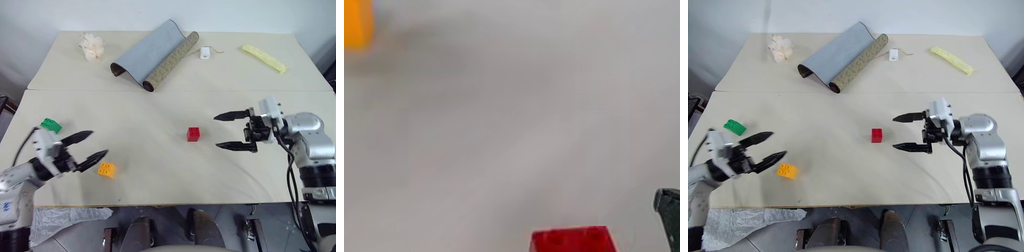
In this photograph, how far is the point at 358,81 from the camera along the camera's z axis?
321mm

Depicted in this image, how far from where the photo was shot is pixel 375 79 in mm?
323

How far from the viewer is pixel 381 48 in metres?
0.35

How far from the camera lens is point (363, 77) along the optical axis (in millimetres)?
325

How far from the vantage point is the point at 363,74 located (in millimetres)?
329
